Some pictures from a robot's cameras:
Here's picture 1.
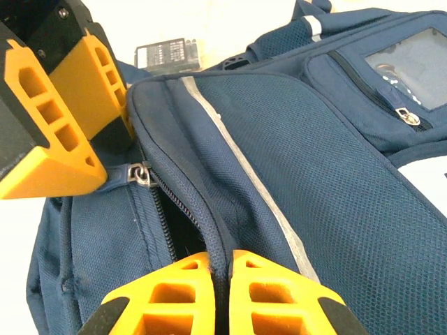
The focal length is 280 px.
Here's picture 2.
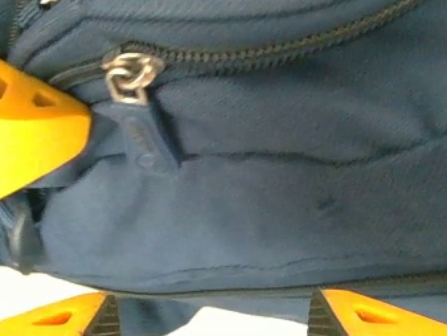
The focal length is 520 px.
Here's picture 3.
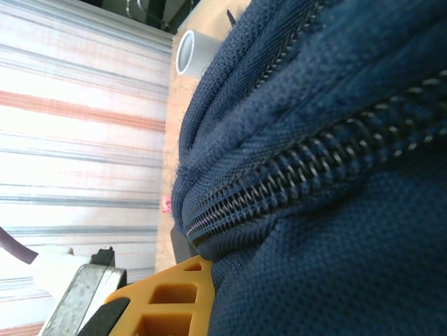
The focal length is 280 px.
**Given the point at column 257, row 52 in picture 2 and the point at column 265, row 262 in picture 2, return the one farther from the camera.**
The point at column 265, row 262 in picture 2 is deeper.

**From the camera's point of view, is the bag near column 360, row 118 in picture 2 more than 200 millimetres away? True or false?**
false

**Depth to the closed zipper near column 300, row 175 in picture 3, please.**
About 48 millimetres.

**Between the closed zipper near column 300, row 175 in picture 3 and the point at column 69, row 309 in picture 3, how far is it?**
It comes to 129 millimetres.

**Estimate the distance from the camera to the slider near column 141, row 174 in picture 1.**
Roughly 128 millimetres from the viewpoint.

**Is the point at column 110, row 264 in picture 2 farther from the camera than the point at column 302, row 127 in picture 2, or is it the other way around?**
The more distant is the point at column 110, row 264 in picture 2.

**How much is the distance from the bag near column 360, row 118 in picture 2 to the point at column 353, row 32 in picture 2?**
Straight line: 20 millimetres.

